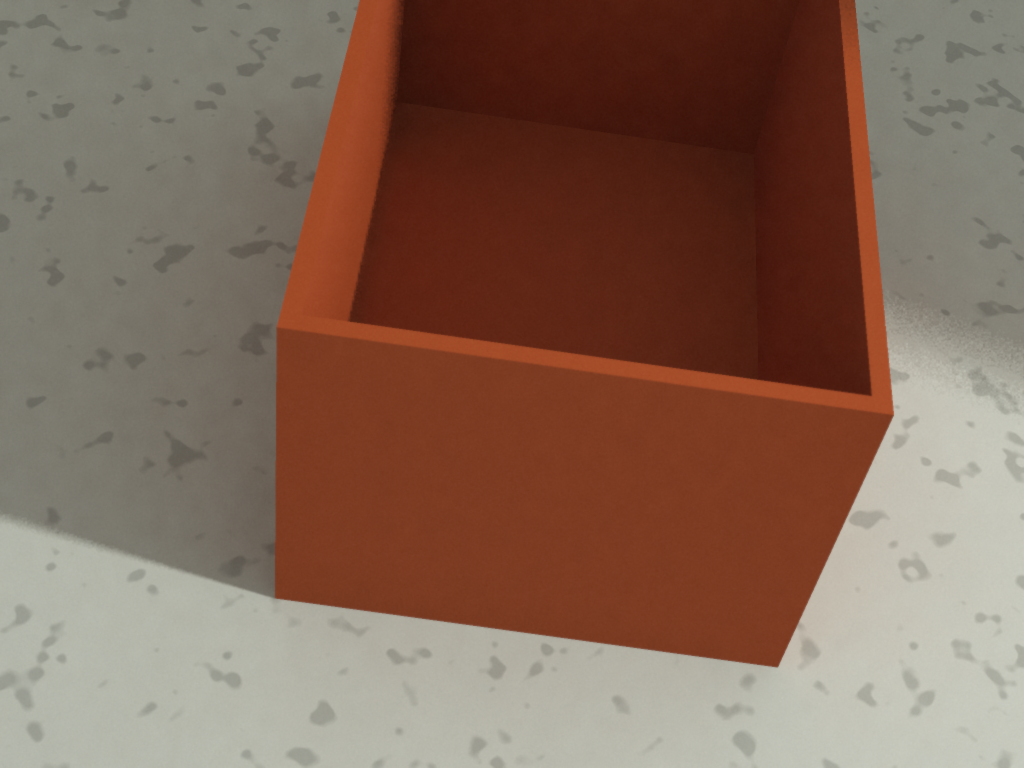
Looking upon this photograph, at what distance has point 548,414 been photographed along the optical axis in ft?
0.901

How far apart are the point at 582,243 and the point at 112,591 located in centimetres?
14.6

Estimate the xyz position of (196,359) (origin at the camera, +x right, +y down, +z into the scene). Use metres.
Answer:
(-0.072, -0.006, 0.364)

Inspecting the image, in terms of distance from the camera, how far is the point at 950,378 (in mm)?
387

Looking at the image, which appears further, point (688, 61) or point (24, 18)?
point (24, 18)

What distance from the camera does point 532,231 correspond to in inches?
15.74

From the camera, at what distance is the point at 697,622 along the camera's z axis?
12.52 inches

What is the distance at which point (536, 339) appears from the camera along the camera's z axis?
376 millimetres

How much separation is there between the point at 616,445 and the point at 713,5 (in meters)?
0.159

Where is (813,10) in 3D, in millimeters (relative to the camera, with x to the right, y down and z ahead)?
(70, -87, 372)

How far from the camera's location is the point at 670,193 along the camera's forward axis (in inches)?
16.35

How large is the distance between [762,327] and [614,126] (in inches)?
3.11

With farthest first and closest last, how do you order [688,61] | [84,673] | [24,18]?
[24,18], [688,61], [84,673]

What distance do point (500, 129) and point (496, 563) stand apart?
0.154m

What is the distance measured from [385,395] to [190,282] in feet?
0.397

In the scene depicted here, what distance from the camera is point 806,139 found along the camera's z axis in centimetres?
35.9

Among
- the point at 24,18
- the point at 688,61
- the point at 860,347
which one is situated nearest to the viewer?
the point at 860,347

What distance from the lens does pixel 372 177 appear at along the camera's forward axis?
0.379m

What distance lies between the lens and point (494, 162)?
1.362ft

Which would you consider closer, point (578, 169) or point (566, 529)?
point (566, 529)

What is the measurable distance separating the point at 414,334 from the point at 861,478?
0.082 m

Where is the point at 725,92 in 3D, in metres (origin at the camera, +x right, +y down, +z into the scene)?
(0.055, -0.076, 0.415)
